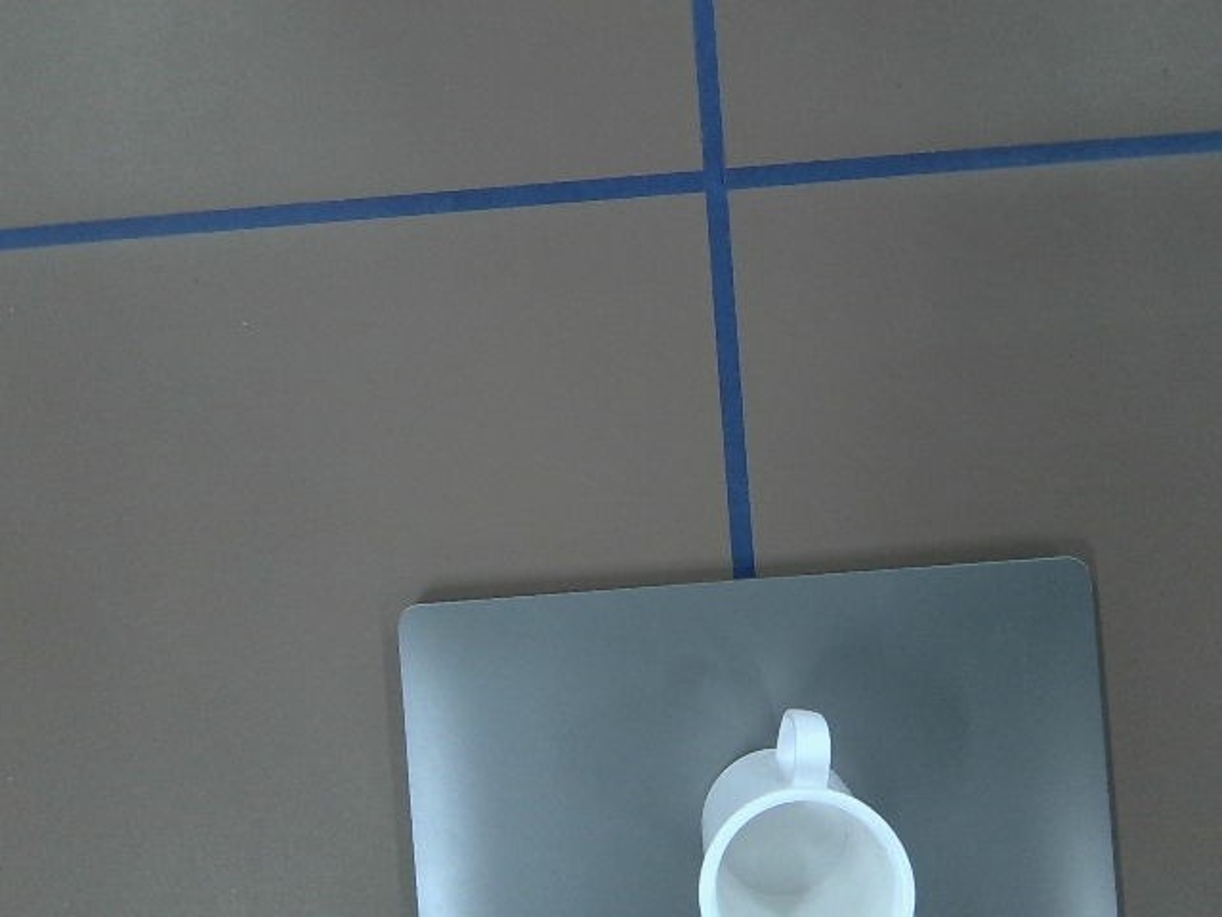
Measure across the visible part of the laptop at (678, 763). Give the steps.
True size ≈ 30.8 cm
Opposite edges: (409, 782), (1106, 734)
Apparent size = √((1106 − 409)² + (782 − 734)²) = 699 px
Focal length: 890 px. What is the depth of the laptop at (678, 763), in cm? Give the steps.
Distance from the camera = focal length × true size ÷ apparent size = 890 × 30.8 ÷ 699 = 39.2 cm
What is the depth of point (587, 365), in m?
0.408
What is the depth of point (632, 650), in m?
0.396
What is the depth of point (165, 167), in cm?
41.6
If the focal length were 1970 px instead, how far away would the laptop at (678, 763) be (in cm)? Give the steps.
Distance from the camera = focal length × true size ÷ apparent size = 1970 × 30.8 ÷ 699 = 86.8 cm
